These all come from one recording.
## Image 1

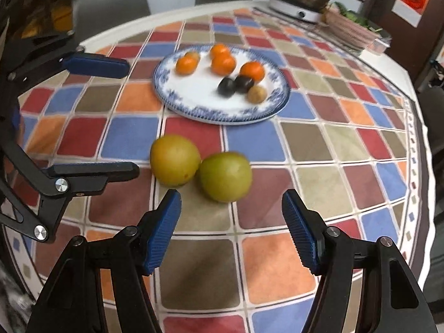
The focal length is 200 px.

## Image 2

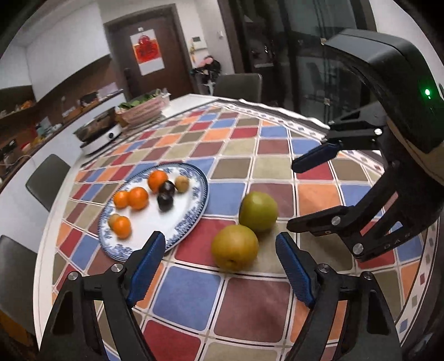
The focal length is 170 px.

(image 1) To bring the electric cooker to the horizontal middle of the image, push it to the left.
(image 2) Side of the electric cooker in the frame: left.
